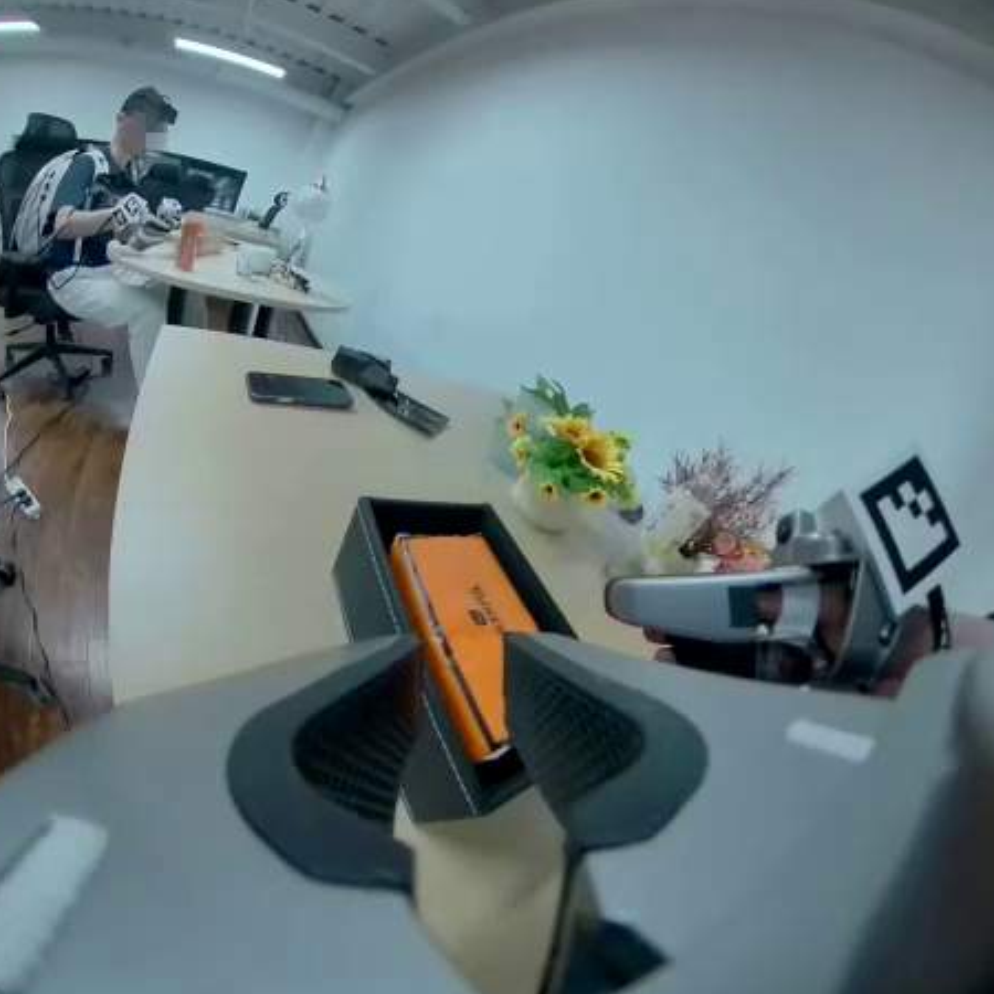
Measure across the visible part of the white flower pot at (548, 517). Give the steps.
Real size ≈ 10.7 cm
Edges: (511, 489), (571, 521)
Size in the image = √((571 - 511)² + (521 - 489)²) = 68 px
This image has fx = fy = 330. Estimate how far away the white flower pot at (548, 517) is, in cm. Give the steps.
Distance from the camera = focal length · real size / size in the image = 330 · 10.7 / 68 = 51.9 cm
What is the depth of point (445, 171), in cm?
150.8
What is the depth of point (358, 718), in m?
0.073
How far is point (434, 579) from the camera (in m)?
0.223
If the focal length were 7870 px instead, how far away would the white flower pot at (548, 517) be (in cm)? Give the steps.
Distance from the camera = focal length · real size / size in the image = 7870 · 10.7 / 68 = 1238.4 cm
